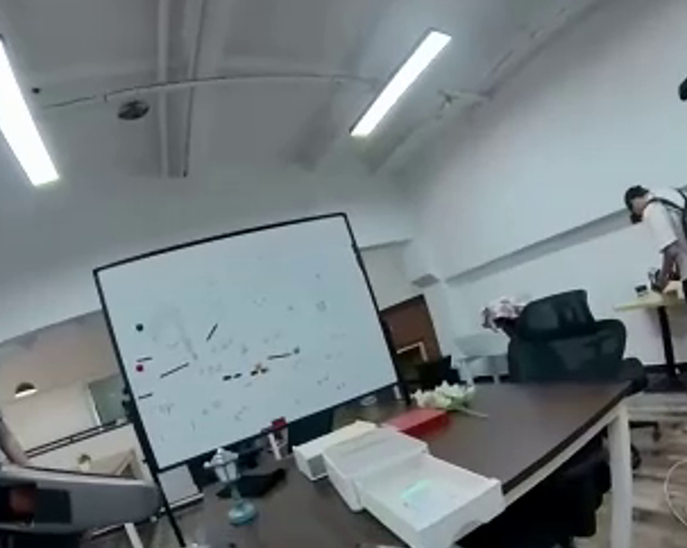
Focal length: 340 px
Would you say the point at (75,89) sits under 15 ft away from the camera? Yes.
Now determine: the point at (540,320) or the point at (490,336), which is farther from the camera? point at (490,336)
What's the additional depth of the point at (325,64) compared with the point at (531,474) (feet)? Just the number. 8.1
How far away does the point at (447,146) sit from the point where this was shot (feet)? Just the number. 13.6
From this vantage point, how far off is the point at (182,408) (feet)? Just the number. 3.9
